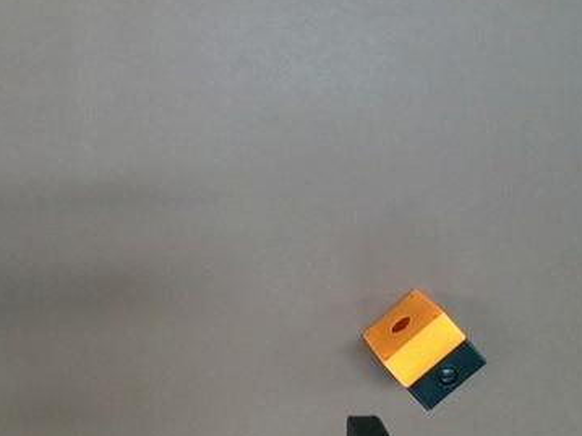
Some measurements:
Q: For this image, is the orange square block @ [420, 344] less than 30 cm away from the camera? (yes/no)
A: No
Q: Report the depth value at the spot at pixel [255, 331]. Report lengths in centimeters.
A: Approx. 63.2 cm
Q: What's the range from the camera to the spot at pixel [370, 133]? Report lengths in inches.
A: Approx. 24.0 in
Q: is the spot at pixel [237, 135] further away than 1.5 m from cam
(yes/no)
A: No
